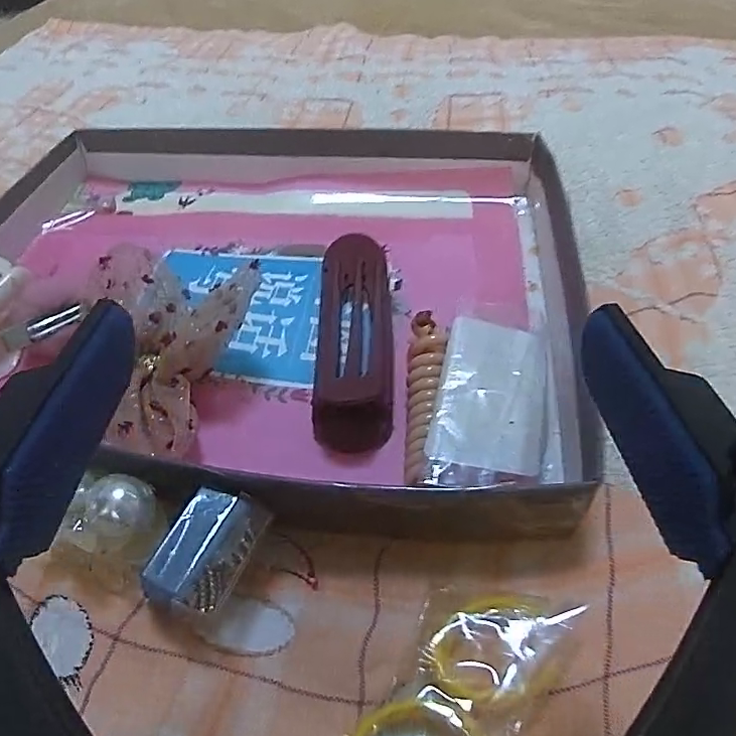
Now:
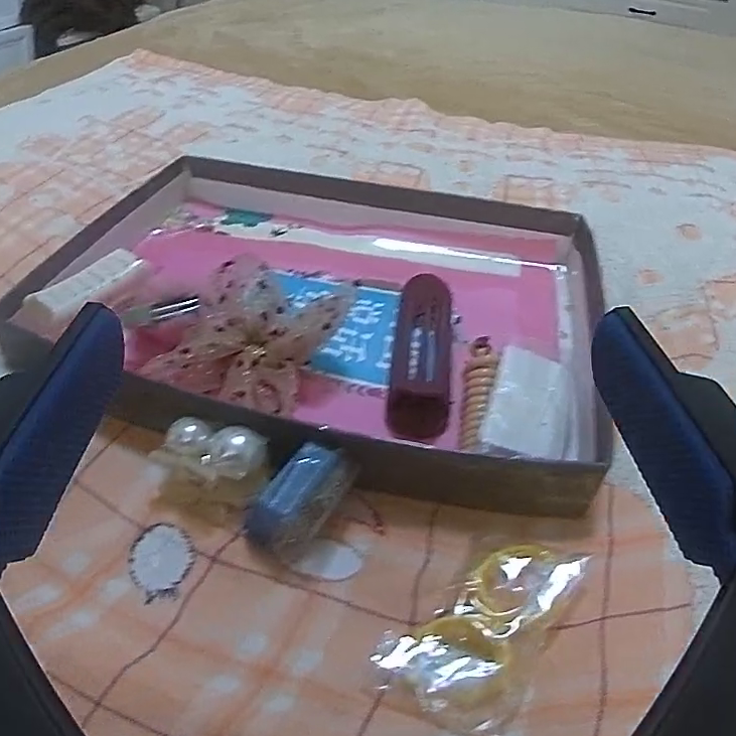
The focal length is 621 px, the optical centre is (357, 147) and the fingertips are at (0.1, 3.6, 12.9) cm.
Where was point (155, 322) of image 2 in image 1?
[35, 341]
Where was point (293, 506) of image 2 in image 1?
[185, 579]
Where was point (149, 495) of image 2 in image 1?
[41, 560]
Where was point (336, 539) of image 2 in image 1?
[260, 598]
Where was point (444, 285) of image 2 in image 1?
[376, 243]
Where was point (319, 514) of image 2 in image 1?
[226, 579]
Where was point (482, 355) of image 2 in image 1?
[426, 335]
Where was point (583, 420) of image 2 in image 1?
[563, 402]
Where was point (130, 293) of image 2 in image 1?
[7, 310]
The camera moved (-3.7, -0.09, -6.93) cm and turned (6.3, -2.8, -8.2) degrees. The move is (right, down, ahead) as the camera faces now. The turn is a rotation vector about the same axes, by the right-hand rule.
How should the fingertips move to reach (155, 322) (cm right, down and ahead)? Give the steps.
In image 1: (35, 341)
Lens distortion: too large to triangulate
Depth by eye ≈ 30.2 cm
Right of the camera ≈ -10.5 cm
Down from the camera ≈ 9.2 cm
Offset = (right, down, depth) − fingertips = (-10.5, 9.2, 30.2) − (0.1, 3.6, 12.9) = (-10.6, 5.6, 17.3) cm
Between the fingers? no
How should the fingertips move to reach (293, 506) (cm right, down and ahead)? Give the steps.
In image 1: (185, 579)
Lens distortion: too large to triangulate
Depth by eye ≈ 19.9 cm
Right of the camera ≈ -2.3 cm
Down from the camera ≈ 13.2 cm
Offset = (right, down, depth) − fingertips = (-2.3, 13.2, 19.9) − (0.1, 3.6, 12.9) = (-2.4, 9.6, 7.0) cm
Between the fingers? no
